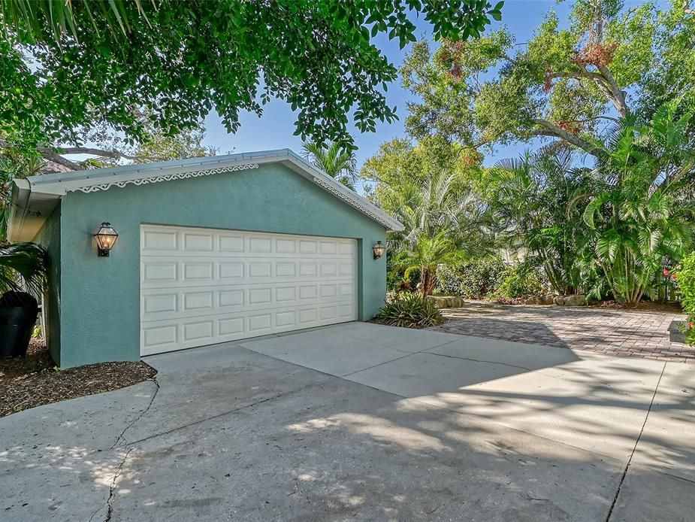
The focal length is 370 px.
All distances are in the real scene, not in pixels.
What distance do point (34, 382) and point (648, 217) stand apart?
1258 cm

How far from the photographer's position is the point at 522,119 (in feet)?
39.8

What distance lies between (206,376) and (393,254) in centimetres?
794

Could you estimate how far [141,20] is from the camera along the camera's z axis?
4182 mm

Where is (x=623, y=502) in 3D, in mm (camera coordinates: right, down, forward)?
(1584, 1378, 2062)

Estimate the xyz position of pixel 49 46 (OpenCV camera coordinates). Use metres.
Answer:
(-3.86, -2.79, 4.95)

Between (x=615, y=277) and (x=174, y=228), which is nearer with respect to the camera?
(x=174, y=228)

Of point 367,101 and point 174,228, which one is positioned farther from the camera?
point 174,228

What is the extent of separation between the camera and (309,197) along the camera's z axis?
7665mm

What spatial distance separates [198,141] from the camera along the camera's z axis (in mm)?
17001

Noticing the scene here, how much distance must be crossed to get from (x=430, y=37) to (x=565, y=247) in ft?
28.9

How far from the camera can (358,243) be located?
28.8 ft

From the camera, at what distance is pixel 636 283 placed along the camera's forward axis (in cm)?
1023

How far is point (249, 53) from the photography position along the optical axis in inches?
174

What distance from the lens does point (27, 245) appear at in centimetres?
562

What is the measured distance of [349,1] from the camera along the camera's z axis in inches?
133

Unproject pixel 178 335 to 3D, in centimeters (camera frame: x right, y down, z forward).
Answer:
(-267, 117, 597)

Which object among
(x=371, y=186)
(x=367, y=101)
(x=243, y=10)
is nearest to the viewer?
(x=243, y=10)

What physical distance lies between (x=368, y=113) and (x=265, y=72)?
6.18ft

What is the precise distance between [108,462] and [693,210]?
1250 centimetres

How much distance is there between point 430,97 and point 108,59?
11407 mm

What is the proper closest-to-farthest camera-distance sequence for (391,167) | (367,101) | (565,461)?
(565,461) < (367,101) < (391,167)
